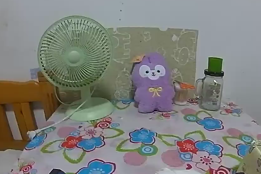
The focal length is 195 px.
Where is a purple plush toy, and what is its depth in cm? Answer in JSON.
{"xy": [154, 84], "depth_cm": 64.3}
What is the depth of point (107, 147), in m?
0.469
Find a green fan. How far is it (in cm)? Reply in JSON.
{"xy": [75, 65], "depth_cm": 48.6}
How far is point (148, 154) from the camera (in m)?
0.445
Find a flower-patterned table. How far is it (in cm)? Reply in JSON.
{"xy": [145, 122], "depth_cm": 59.4}
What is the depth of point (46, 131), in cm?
52.4
